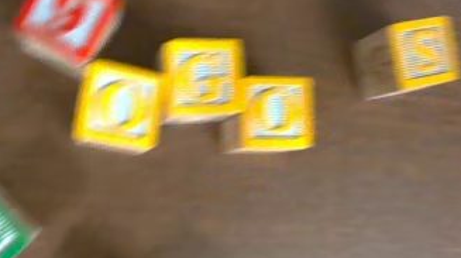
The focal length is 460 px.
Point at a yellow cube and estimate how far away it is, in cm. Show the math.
Position in the image: (117, 114)
Opposite edges: (113, 148), (128, 65)
Span in pixels = √((128 - 113)² + (148 - 65)²) = 84 px
Real span ≈ 3.3 cm
Depth = focal length · real span / span in pixels = 460 · 3.3 / 84 = 18.1 cm
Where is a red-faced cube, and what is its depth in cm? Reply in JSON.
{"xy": [69, 16], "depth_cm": 17.6}
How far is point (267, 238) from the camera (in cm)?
22.6
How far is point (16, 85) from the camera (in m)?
0.20
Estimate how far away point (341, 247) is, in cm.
23.5
